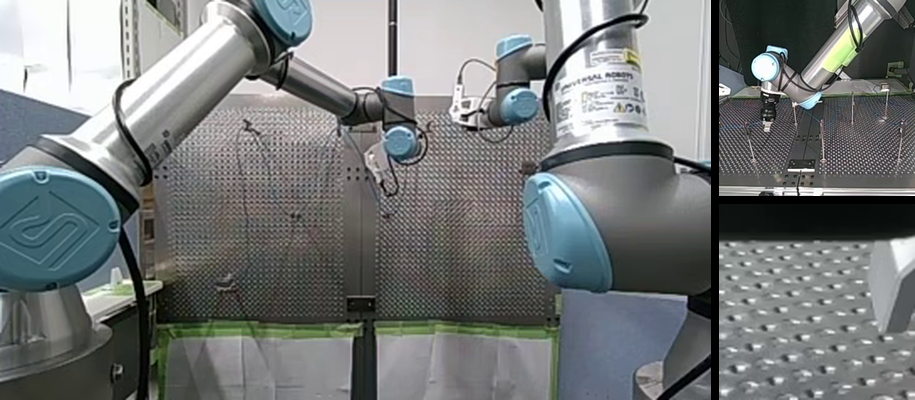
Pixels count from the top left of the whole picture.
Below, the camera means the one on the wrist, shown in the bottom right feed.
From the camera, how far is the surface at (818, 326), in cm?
roughly 35 cm

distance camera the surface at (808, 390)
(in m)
roughly 0.30 m

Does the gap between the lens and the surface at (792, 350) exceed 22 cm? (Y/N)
Y

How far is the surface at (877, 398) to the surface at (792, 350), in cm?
roughly 5 cm

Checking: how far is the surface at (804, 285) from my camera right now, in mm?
roughly 382 mm

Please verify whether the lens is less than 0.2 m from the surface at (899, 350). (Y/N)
N

